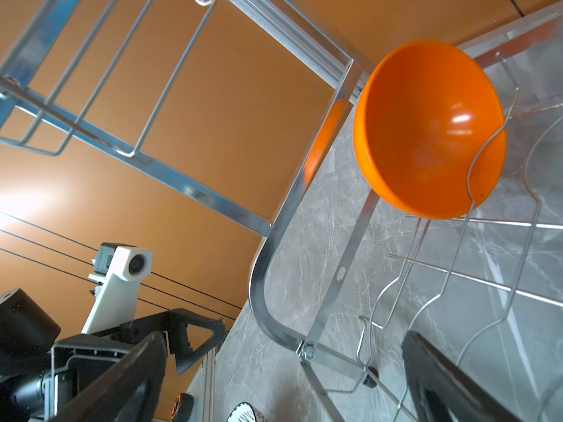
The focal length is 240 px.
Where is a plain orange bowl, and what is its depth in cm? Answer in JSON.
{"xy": [430, 109], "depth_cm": 17.9}
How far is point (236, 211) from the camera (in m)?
0.181
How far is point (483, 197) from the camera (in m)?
0.165
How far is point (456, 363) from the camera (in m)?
0.175
